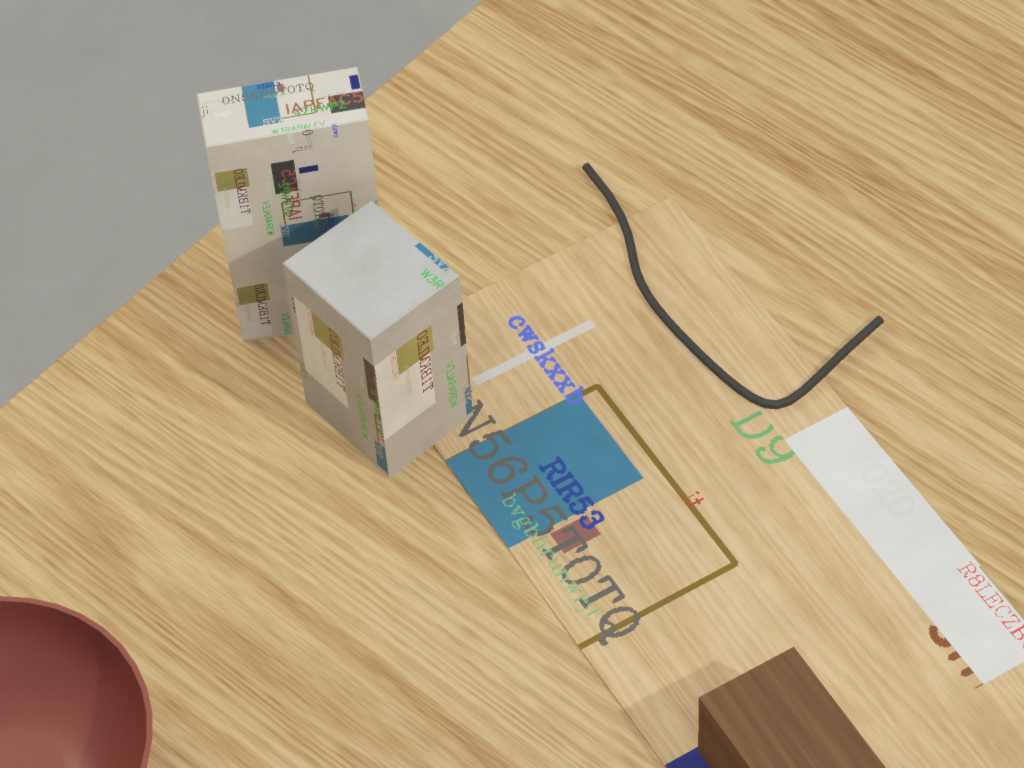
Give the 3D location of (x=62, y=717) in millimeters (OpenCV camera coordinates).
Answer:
(-237, 176, 1542)

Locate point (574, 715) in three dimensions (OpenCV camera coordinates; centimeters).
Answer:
(3.3, 17.4, 153.6)

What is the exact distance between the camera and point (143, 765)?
4.828 feet

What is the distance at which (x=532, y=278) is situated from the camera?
5.613 feet

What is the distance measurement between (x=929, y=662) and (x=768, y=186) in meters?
0.34

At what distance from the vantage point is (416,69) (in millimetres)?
1817

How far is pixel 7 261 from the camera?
2.96 metres

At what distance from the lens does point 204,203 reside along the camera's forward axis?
3.00 metres

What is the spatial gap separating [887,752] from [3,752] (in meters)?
0.46

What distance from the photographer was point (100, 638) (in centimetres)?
152.4

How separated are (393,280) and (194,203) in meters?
1.48

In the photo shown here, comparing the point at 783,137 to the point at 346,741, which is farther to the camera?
the point at 783,137

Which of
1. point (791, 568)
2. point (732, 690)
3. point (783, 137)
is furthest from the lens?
point (783, 137)

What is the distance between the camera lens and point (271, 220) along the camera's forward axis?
1613 millimetres

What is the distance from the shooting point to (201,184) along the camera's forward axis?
3014mm

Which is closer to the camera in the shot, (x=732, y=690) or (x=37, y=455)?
(x=732, y=690)

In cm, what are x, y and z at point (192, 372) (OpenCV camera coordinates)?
(-18.4, -0.7, 168.3)

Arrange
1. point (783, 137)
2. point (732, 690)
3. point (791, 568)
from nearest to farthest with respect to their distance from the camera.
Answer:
point (732, 690), point (791, 568), point (783, 137)

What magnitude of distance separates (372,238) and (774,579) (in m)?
0.28

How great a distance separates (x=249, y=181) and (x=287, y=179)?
0.068 feet

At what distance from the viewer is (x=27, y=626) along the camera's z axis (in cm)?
154.3

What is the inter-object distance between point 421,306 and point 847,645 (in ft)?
0.95
